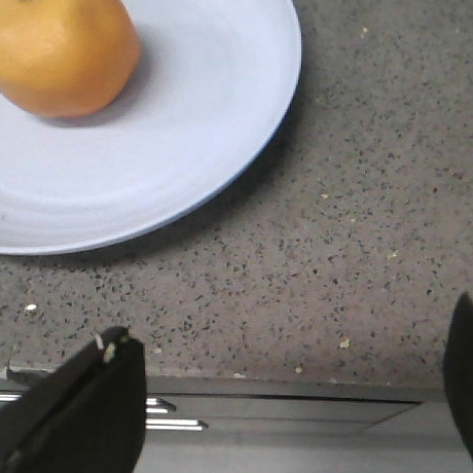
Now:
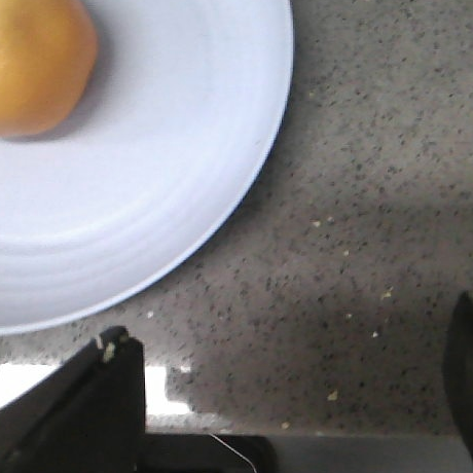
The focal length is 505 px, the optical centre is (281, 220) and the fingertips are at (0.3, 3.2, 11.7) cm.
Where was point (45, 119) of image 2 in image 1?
[94, 93]
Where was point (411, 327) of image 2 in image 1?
[418, 284]
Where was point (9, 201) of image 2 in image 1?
[52, 171]
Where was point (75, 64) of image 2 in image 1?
[123, 51]
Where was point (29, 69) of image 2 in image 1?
[87, 45]
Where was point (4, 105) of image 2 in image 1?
[64, 69]
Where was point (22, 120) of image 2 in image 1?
[75, 87]
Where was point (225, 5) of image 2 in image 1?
[245, 35]
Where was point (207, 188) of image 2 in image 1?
[227, 159]
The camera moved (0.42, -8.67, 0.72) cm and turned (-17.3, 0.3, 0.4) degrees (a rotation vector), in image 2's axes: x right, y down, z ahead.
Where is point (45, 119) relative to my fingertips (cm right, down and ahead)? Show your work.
Same point in image 1: (94, 93)
Lens distortion: small
Corrected for the turn = (94, 93) rotated by (17.3, -0.3, -0.4) degrees = (64, -87)
Shift in y = -87 - 119 = -206 px
Pixels from centre = -87 - 220 = -307 px
Depth = (focal length × move down - pixels from centre × move ahead) / shift = (505 × (-8.67) - (-307) × 0.72) / (-206) = (-4378.35 - (-221.04)) / (-206) = -4157.31 / (-206) = 20.2 cm
Right of the camera = (x - centre x) × depth / focal length = (45 - 281) × 20.2 / 505 = -9.4 cm
Down from the camera = (y - centre y) × depth / focal length = (119 - 220) × 20.2 / 505 = -4.0 cm
Offset = (right, down, depth) - fingertips = (-9.4, -4.0, 20.2) - (0.3, 3.2, 11.7) = (-9.7, -7.2, 8.5) cm
Would the fingertips close on that exact spot? no
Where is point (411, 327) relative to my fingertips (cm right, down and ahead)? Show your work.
Same point in image 1: (418, 284)
Lens distortion: small
Corrected for the turn = (418, 284) rotated by (17.3, -0.3, -0.4) degrees = (416, 129)
Shift in y = 129 - 327 = -198 px
Pixels from centre = 129 - 220 = -91 px
Depth = (focal length × move down - pixels from centre × move ahead) / shift = (505 × (-8.67) - (-91) × 0.72) / (-198) = (-4378.35 - (-65.52)) / (-198) = -4312.83 / (-198) = 21.8 cm
Right of the camera = (x - centre x) × depth / focal length = (411 - 281) × 21.8 / 505 = 5.6 cm
Down from the camera = (y - centre y) × depth / focal length = (327 - 220) × 21.8 / 505 = 4.6 cm
Offset = (right, down, depth) - fingertips = (5.6, 4.6, 21.8) - (0.3, 3.2, 11.7) = (5.3, 1.4, 10.1) cm
Would the fingertips close on that exact spot? no
